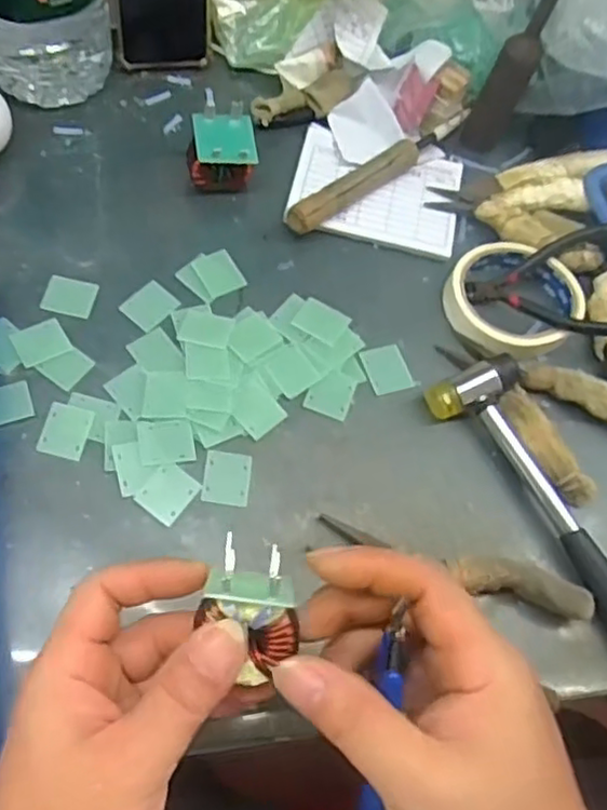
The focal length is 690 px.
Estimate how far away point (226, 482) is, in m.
0.44
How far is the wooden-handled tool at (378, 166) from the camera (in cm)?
54.5
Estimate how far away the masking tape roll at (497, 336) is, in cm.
50.4
